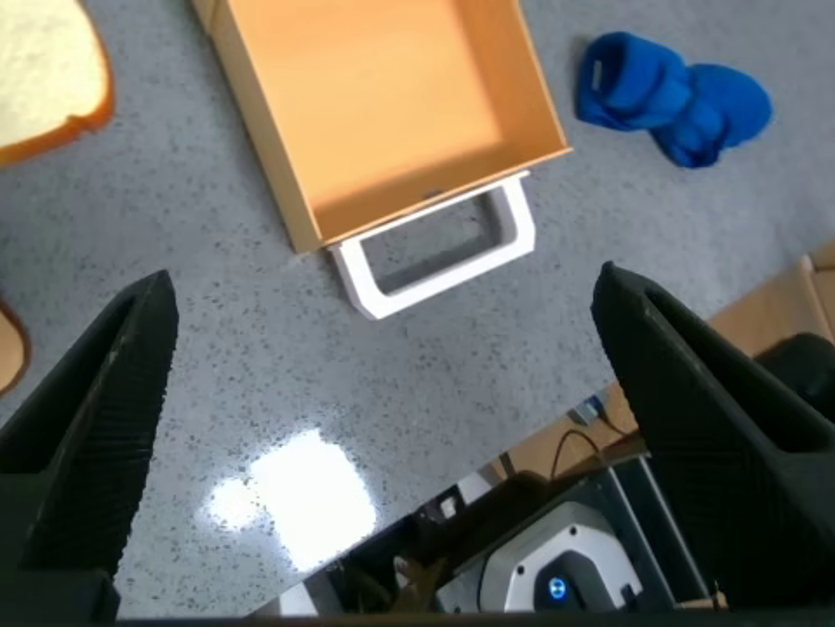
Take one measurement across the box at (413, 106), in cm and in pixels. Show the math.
Physical size ≈ 20.1 cm
Opposite edges: (264, 169), (534, 56)
Apparent size = √((534 − 264)² + (169 − 56)²) = 293 px
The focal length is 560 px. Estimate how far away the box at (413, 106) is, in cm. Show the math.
Depth = focal length × physical size ÷ apparent size = 560 × 20.1 ÷ 293 = 38.4 cm
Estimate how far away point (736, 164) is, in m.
0.53
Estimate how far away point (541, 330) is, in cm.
44.2
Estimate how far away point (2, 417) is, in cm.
32.0
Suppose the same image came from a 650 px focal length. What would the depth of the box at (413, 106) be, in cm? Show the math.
Depth = focal length × physical size ÷ apparent size = 650 × 20.1 ÷ 293 = 44.6 cm
